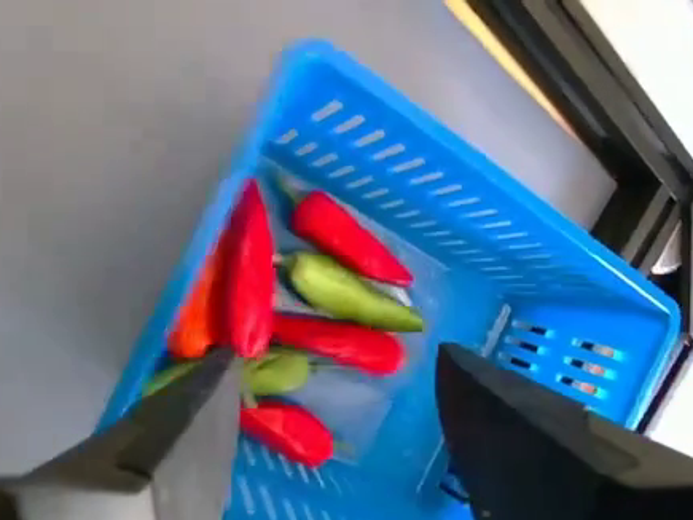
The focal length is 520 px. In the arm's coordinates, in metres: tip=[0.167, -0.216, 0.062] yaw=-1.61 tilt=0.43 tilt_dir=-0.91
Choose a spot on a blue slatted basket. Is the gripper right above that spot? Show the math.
Blue slatted basket: pixel (497, 208)
Where the gripper would land: (268, 336)
Gap right in the image ≈ 0.060 m
Gap up in the image ≈ 0.037 m
Image right, in the arm's axes = (cos(yaw), sin(yaw)) = (cos(-1.61), sin(-1.61)) = (-0.039, -0.999)
Image up, in the arm's axes = (-sin(yaw), cos(yaw)) = (0.999, -0.039)
Move = gap right × image right + gap up × image up = 0.060 × (-0.039, -0.999) + 0.037 × (0.999, -0.039) = (0.035, -0.061) m
New position = tip + move = (0.167, -0.216) + (0.035, -0.061) = (0.202, -0.277) m
Distance to move = √(0.035² + (-0.061)²) = 0.070 m
Lined up (within 0.02 m)? 0.070 ≥ 0.02, so no
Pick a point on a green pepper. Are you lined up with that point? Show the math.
Green pepper: pixel (348, 291)
Where the gripper would land: (268, 336)
Gap right in the image ≈ 0.032 m
Gap up in the image ≈ 0.011 m
Image right, in the arm's axes = (cos(yaw), sin(yaw)) = (cos(-1.61), sin(-1.61)) = (-0.039, -0.999)
Image up, in the arm's axes = (-sin(yaw), cos(yaw)) = (0.999, -0.039)
Move = gap right × image right + gap up × image up = 0.032 × (-0.039, -0.999) + 0.011 × (0.999, -0.039) = (0.010, -0.032) m
New position = tip + move = (0.167, -0.216) + (0.010, -0.032) = (0.177, -0.248) m
Distance to move = √(0.010² + (-0.032)²) = 0.034 m
Lined up (within 0.02 m)? 0.034 ≥ 0.02, so no
